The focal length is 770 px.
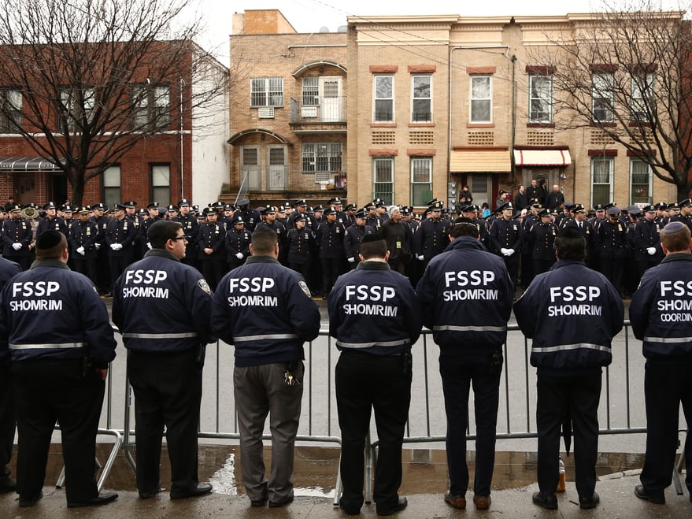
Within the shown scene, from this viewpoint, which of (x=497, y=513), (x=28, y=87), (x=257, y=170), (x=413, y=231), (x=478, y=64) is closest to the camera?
(x=497, y=513)

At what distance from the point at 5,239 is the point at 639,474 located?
1749 centimetres

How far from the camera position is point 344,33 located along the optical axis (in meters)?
36.1

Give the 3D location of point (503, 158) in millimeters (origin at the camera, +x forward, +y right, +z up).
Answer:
(30513, 6267, 4012)

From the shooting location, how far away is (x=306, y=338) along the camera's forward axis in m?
5.67

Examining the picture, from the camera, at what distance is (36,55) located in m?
24.0

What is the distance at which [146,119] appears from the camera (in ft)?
96.3

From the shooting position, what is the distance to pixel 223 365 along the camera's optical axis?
34.1 feet

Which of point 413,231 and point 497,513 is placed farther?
point 413,231

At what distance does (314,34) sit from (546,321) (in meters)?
32.4

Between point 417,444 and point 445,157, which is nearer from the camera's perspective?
point 417,444

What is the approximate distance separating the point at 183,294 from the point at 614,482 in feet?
11.9

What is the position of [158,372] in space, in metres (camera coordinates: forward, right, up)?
(5.77, -1.37, -0.83)

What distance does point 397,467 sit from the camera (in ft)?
18.1

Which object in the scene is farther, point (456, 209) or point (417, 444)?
point (456, 209)

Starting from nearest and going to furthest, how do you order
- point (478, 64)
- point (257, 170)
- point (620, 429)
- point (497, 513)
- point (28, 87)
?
point (497, 513), point (620, 429), point (28, 87), point (478, 64), point (257, 170)

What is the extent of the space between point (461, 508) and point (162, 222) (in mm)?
3089

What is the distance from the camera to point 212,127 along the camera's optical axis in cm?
3490

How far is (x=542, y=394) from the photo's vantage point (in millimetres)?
5550

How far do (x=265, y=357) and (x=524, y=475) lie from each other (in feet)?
8.07

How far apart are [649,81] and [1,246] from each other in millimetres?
20303

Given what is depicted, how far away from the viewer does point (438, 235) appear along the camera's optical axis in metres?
18.8

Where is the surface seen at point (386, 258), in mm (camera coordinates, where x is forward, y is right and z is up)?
(5824, 303, 6)
